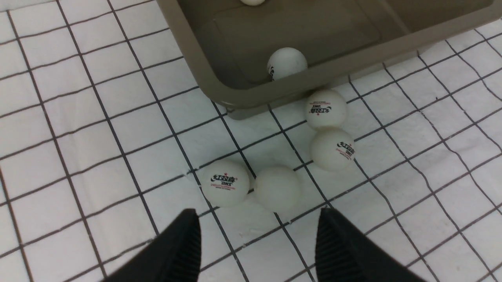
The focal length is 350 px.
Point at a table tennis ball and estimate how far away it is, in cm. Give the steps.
Position in the image: (225, 178)
Endpoints: (201, 183), (249, 183)
Apparent span = 249 - 201 = 48 px
Real span ~ 3.8 cm
Distance from the camera = focal length * real span / apparent span = 350 * 3.8 / 48 = 27.7 cm
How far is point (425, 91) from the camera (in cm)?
38.3
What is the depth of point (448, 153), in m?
0.353
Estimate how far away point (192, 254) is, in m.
0.103
